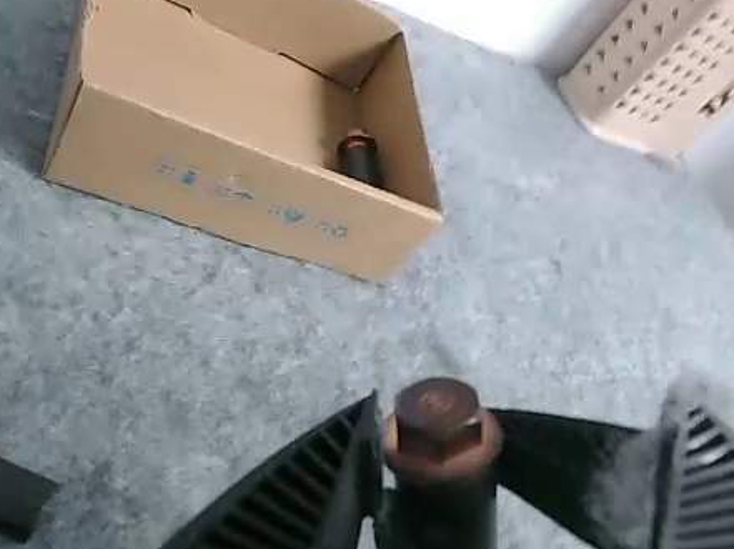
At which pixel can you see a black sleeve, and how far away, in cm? (453,516), 12.1 cm
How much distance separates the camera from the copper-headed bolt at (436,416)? 12.1 cm
